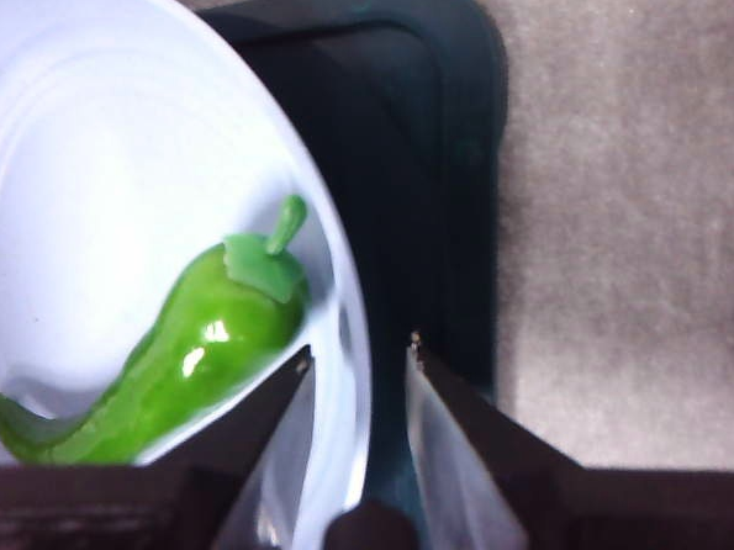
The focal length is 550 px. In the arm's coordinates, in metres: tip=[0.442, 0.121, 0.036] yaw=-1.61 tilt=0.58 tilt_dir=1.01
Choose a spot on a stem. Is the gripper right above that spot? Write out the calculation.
Stem: pixel (285, 223)
Going straight down, the gripper lands at: (360, 359)
Error right in the image: about -0.016 m
Error up in the image: about 0.032 m
Image right, in the arm's axes = (cos(yaw), sin(yaw)) = (cos(-1.61), sin(-1.61)) = (-0.039, -0.999)
Image up, in the arm's axes = (-sin(yaw), cos(yaw)) = (0.999, -0.039)
Move = error right * image right + error up * image up = -0.016 * (-0.039, -0.999) + 0.032 * (0.999, -0.039) = (0.033, 0.015) m
New position = tip + move = (0.442, 0.121) + (0.033, 0.015) = (0.475, 0.136) m
Length of the move = sqrt(0.033^2 + 0.015^2) = 0.036 m
Lined up (within 0.02 m)? 0.036 >= 0.02, so no
